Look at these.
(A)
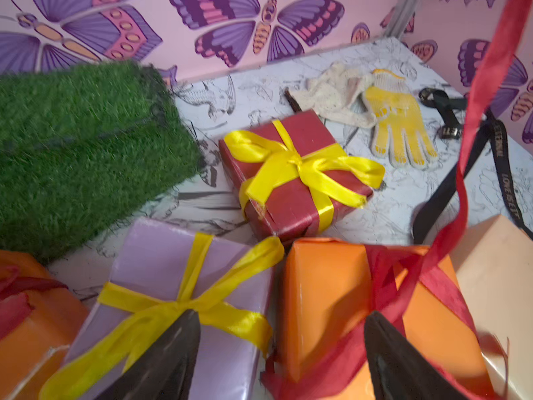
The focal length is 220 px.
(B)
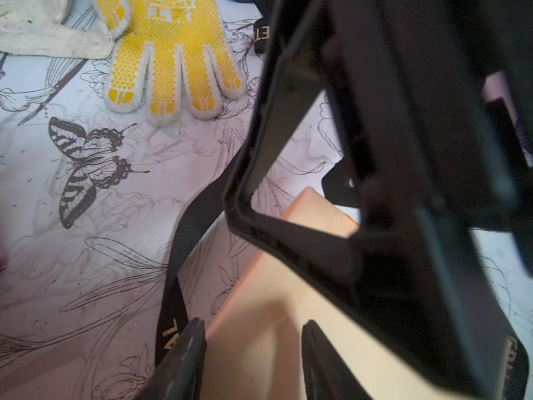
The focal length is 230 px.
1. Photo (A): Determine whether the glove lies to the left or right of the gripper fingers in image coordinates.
right
